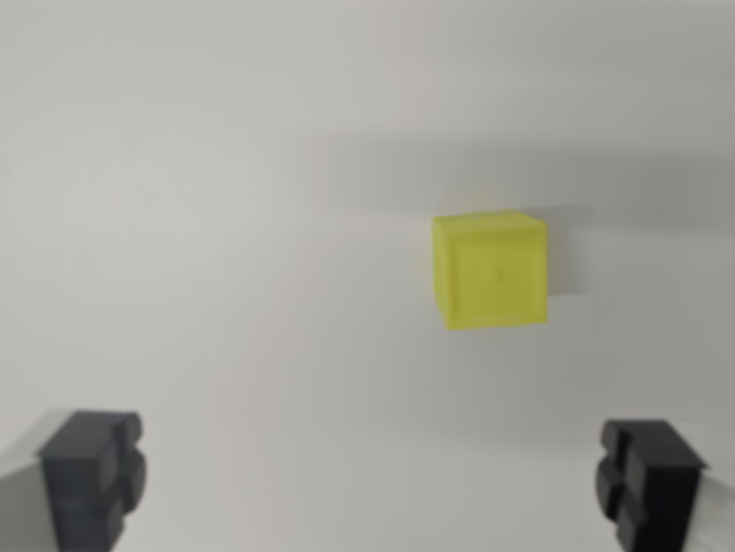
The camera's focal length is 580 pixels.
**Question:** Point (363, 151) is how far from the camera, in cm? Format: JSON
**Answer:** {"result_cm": 34.6}

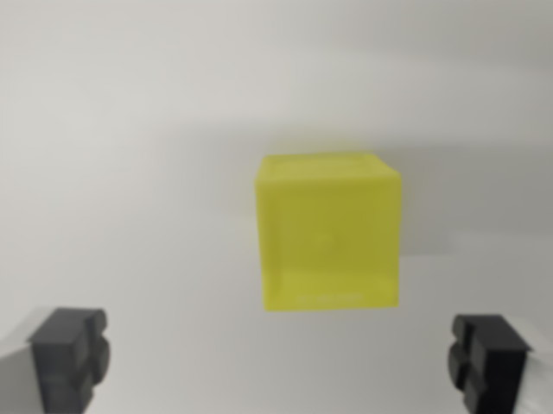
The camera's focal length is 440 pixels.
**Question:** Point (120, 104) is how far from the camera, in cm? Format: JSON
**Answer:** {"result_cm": 20.8}

